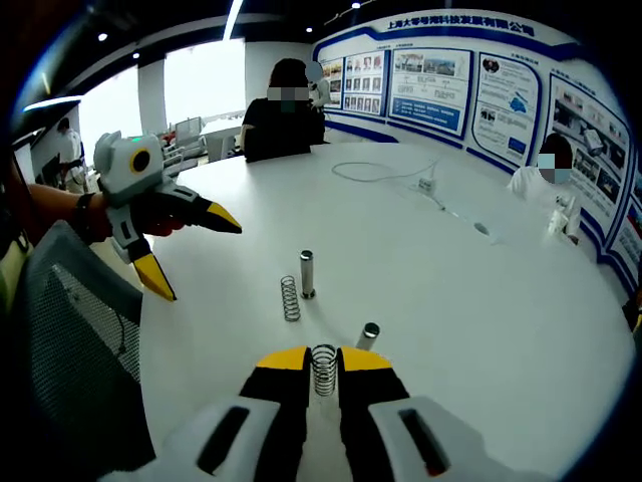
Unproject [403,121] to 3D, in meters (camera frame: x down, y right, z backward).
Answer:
(-1.647, 1.025, -2.256)

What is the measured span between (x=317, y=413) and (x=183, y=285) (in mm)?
214

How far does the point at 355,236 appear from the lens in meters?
0.31

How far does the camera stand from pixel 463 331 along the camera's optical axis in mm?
184

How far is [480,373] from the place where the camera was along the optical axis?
0.467ft

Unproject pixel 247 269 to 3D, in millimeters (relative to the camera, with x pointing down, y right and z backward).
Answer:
(28, -97, -250)

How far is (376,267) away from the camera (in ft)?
0.86

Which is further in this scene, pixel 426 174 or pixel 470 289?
pixel 426 174

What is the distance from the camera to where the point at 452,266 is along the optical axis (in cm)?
26.7

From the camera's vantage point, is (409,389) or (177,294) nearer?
(409,389)

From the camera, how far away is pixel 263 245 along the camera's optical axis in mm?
289

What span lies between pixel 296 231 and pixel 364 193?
0.650 ft

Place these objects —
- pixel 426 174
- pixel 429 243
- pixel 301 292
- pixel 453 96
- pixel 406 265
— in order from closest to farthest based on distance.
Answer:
1. pixel 301 292
2. pixel 406 265
3. pixel 429 243
4. pixel 426 174
5. pixel 453 96

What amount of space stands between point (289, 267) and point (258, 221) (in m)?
0.12

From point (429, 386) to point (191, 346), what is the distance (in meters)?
0.23

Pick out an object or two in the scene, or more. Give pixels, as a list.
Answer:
- spring (323, 369)

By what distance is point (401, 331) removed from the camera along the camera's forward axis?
0.627ft

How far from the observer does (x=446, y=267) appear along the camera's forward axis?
0.870 feet
